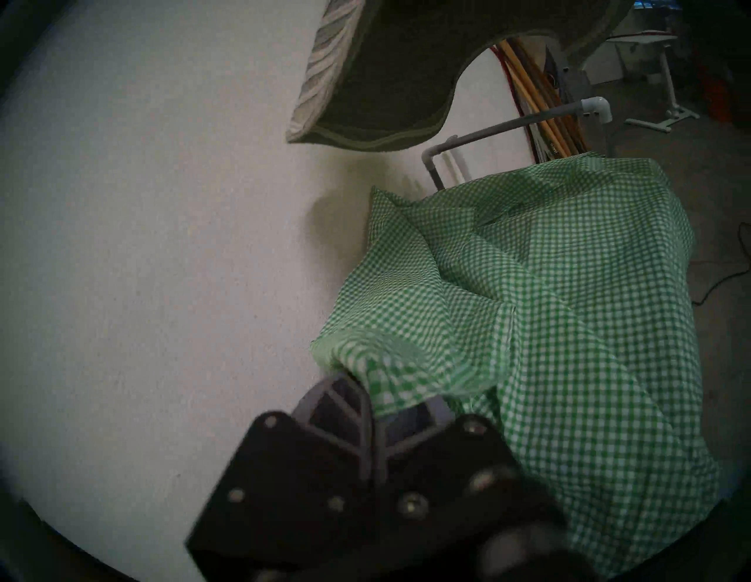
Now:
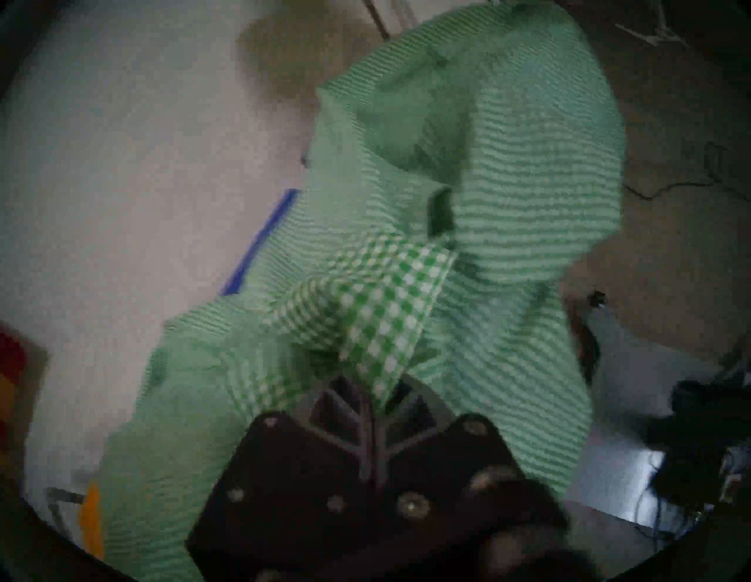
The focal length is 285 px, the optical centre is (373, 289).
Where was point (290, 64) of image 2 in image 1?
[359, 248]
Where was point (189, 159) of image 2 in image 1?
[246, 385]
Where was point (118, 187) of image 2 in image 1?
[153, 435]
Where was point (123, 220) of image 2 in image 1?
[161, 474]
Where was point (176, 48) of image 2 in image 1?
[227, 241]
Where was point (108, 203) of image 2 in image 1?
[140, 456]
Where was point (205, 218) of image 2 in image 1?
hidden
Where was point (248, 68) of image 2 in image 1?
[315, 260]
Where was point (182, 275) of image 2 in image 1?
hidden
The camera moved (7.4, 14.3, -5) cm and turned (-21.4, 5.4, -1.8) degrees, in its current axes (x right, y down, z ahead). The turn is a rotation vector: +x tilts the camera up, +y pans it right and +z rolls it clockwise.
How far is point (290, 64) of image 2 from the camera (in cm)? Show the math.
Same point in image 1: (359, 248)
Lens distortion: too large to triangulate
Depth ≈ 38.2 cm
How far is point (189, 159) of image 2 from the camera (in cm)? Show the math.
Same point in image 1: (246, 385)
Lens distortion: too large to triangulate
Depth ≈ 31.1 cm
